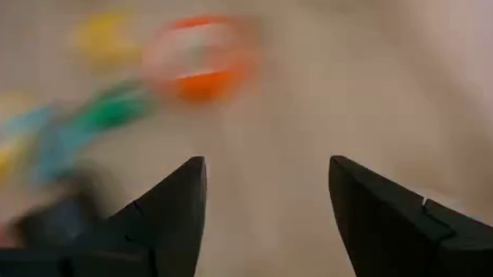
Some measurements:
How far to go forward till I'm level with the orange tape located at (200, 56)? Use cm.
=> 17.8 centimeters
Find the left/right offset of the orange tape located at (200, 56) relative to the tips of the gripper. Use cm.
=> 4.5 centimeters left
